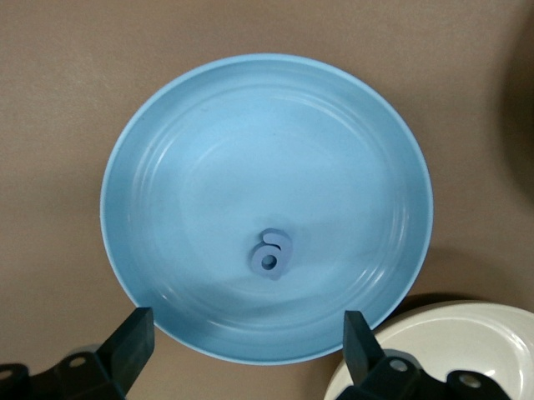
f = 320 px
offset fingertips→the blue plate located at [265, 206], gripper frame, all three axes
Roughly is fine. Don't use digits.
right by one centimetre / up by six centimetres / forward by five centimetres
